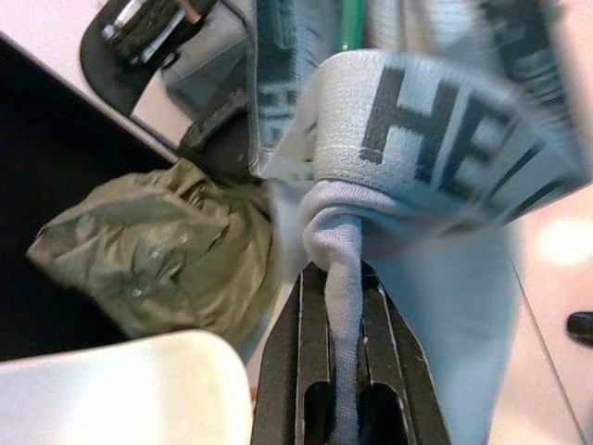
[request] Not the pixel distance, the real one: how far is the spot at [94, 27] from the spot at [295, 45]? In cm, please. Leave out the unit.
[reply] 99.8
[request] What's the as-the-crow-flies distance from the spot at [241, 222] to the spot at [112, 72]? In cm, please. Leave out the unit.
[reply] 48.8
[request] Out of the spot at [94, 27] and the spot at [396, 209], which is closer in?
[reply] spot at [396, 209]
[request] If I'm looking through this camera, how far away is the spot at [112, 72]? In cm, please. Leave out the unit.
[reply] 92.1
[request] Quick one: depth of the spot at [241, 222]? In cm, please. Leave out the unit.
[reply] 100.1
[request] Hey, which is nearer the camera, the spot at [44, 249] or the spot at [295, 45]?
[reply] spot at [295, 45]
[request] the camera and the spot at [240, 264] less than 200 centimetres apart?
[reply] Yes
